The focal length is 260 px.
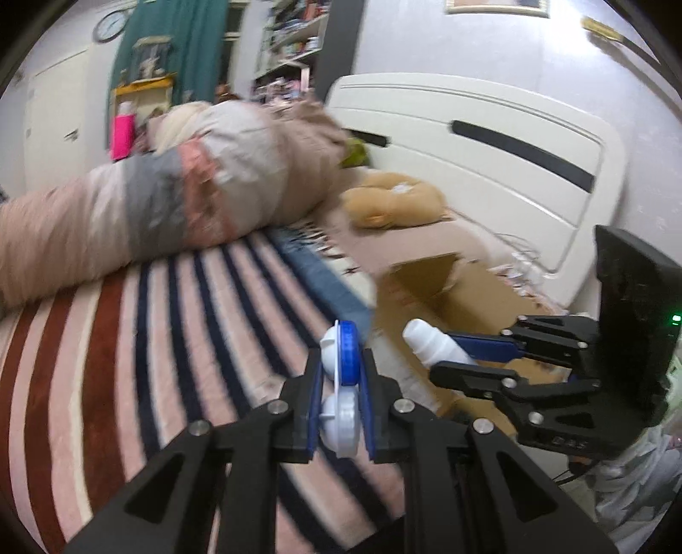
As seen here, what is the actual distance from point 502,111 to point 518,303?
27.35 inches

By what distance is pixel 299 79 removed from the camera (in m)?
1.502

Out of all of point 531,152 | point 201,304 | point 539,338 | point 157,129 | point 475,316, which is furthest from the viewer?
point 157,129

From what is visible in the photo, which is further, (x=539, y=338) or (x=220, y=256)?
(x=220, y=256)

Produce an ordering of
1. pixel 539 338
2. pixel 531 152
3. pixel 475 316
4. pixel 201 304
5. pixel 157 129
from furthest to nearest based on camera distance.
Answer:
pixel 157 129 > pixel 531 152 > pixel 201 304 > pixel 475 316 > pixel 539 338

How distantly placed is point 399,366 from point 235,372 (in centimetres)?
22.5

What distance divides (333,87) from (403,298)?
1526mm

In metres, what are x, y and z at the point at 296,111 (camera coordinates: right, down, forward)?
(-0.128, -0.523, 0.638)

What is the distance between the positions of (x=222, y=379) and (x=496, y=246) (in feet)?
2.239

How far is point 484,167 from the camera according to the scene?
0.680m

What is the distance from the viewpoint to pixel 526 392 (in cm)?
10.6

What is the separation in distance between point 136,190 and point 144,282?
204 millimetres

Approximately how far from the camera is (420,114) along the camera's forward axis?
0.823 meters

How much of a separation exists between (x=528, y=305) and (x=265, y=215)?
24.36 inches

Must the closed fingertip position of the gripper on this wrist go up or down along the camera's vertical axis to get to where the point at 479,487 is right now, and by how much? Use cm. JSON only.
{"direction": "down", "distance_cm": 2.0}

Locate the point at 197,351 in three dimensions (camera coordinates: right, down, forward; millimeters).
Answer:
(-218, 98, 351)

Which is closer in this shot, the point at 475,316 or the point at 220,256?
the point at 475,316

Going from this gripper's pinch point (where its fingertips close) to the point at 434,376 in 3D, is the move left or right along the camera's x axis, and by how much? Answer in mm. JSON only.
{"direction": "right", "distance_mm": 57}

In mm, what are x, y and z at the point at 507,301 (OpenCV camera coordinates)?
(239, 18, 318)

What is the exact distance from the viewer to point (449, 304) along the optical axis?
1.253 feet

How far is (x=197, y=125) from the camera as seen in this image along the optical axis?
0.536 meters

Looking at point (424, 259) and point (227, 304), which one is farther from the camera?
point (227, 304)

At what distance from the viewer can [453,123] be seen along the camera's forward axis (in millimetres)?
723

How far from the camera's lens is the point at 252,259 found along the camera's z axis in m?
0.590

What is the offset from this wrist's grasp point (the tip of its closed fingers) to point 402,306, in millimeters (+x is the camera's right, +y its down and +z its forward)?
(63, -16, 125)

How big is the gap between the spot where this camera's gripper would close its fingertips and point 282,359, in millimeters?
267

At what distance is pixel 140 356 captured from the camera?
0.311 meters
